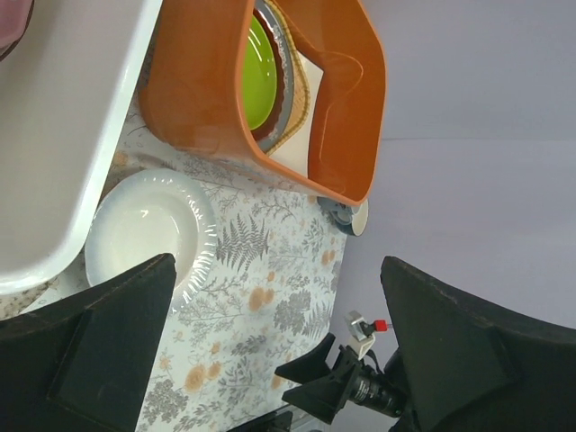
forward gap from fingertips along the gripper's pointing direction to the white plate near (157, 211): 20.0 cm
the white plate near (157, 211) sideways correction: left: 15.1 cm
